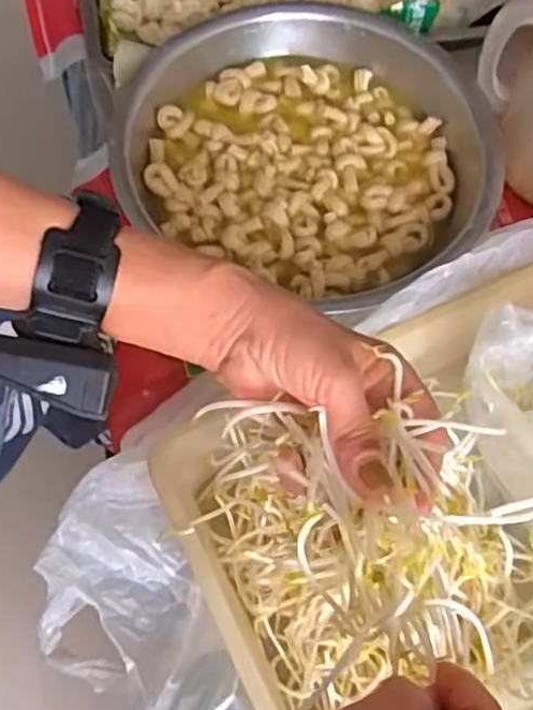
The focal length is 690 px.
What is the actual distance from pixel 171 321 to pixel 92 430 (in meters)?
0.355

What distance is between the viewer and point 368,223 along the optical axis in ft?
1.936

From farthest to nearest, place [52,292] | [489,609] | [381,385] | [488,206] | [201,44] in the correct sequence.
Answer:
[201,44], [488,206], [489,609], [381,385], [52,292]

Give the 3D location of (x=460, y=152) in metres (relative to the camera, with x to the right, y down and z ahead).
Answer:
(0.174, -0.183, 0.637)

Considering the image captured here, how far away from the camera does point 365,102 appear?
651mm

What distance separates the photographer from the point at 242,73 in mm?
650

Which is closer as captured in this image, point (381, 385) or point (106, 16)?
point (381, 385)

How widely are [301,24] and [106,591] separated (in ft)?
1.726

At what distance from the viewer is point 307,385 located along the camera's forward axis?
33.3cm

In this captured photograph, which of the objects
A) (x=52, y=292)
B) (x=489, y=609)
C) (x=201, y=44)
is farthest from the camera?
(x=201, y=44)

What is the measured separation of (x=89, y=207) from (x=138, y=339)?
0.226ft

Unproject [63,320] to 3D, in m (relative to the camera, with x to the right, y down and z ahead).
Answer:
(-0.099, -0.017, 0.332)

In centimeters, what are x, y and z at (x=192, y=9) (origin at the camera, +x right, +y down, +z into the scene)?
(-7.6, -34.6, 69.2)

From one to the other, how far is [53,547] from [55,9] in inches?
22.98

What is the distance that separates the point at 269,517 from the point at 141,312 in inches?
7.42

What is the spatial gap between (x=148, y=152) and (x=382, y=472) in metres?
0.412

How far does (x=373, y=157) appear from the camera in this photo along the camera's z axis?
0.625m

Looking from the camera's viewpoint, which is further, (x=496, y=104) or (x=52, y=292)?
(x=496, y=104)

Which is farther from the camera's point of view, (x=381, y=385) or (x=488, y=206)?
(x=488, y=206)

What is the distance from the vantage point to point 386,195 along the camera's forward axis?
60.4 centimetres

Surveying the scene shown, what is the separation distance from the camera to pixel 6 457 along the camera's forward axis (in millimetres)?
536

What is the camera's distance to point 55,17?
0.733 m

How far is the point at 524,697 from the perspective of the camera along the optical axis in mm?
436
